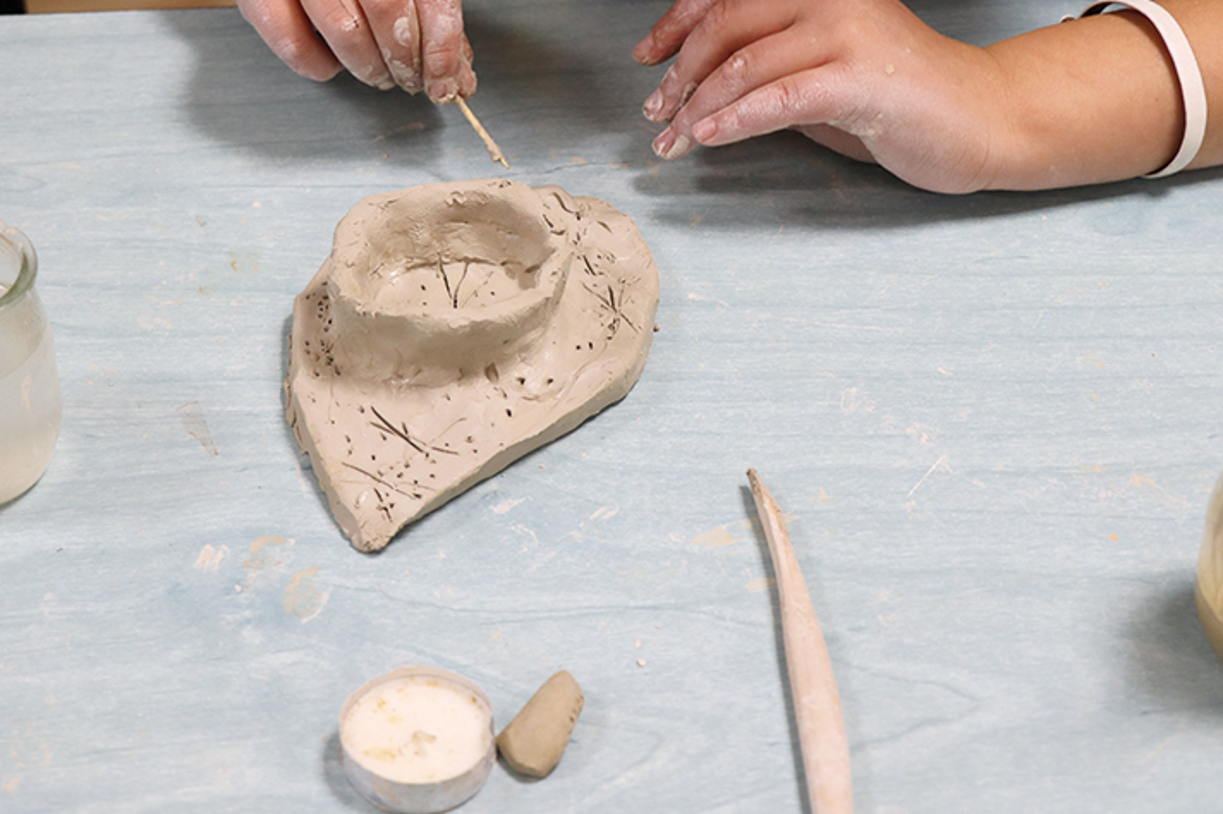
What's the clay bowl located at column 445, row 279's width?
Best guess: 0.071 m.
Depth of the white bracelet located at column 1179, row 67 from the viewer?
Roughly 0.547 m from the viewpoint.
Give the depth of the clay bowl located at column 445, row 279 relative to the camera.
Its depth is about 0.524 m.
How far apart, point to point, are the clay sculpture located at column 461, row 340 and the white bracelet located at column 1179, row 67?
It comes to 0.242 m.
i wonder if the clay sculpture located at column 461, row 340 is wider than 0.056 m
yes
